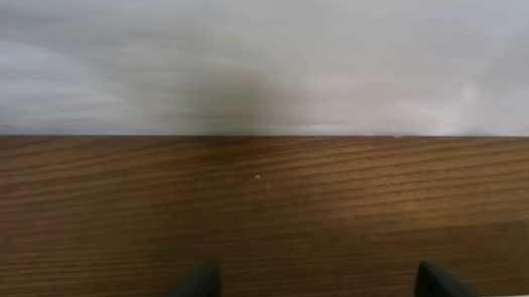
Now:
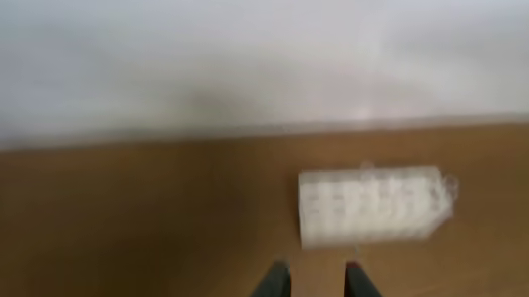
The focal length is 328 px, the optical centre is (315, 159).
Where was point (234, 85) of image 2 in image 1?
[186, 68]
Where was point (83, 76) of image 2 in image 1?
out of view
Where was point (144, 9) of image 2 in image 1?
out of view
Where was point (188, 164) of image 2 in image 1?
[76, 243]
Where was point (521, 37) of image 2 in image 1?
out of view
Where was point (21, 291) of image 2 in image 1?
out of view
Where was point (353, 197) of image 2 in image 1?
out of view
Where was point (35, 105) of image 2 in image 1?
out of view
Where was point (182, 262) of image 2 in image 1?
out of view
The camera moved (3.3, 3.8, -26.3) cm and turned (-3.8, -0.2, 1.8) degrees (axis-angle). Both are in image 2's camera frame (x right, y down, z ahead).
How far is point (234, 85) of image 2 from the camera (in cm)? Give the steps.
Match in image 1: (186, 68)
Lens distortion: small
Without the rotation = (186, 68) rotated by (3.8, 0.2, -1.8) degrees = (181, 48)
Shift in x = 181 - 234 = -53 px
Pixels from centre = 181 - 315 = -134 px
Depth = (focal length * move right - pixels from centre * move ahead) / shift = (328 * 3.3 - (-134) * (-26.3)) / (-53) = (1082.4 - 3524.2) / (-53) = -2441.8 / (-53) = 46.1 cm
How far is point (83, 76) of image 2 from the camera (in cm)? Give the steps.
Match in image 1: out of view, so can't triangulate
Depth by eye: about 42.5 cm
